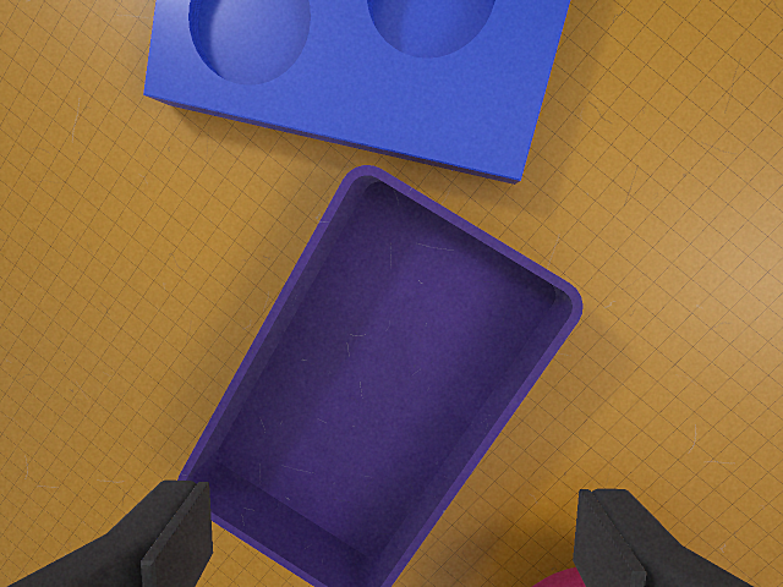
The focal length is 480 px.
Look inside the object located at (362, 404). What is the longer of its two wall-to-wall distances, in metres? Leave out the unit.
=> 0.140
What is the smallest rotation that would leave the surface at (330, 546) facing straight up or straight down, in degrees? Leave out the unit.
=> 90
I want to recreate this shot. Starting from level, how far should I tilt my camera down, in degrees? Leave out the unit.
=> 79
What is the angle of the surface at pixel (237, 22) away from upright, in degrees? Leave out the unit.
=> 90
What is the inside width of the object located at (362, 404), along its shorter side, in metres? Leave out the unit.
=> 0.084
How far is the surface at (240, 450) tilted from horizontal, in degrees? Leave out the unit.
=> 0
